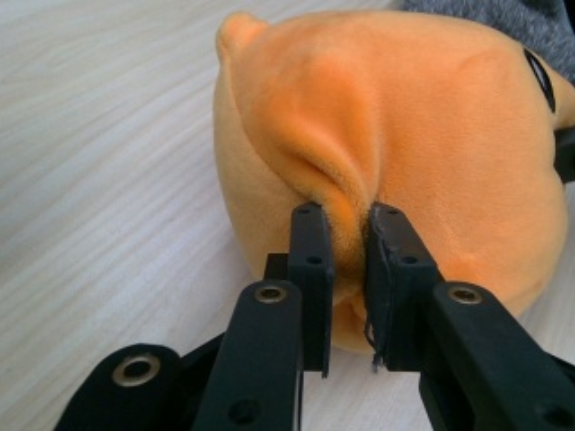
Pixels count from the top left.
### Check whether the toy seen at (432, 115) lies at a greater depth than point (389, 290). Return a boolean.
True

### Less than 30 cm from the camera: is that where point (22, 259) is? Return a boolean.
True

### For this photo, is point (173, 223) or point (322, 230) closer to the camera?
Point (322, 230).

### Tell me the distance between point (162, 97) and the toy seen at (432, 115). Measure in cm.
17 cm.

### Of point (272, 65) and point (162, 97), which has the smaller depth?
Point (272, 65).

